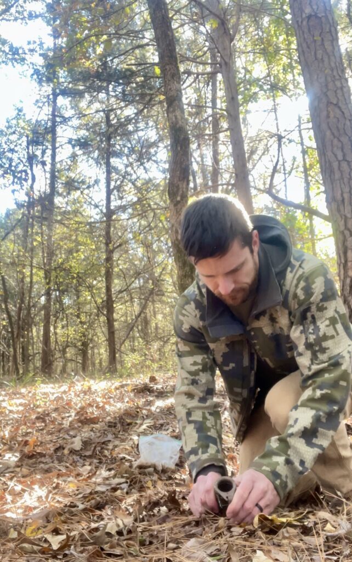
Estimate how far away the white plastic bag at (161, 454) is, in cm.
348.1
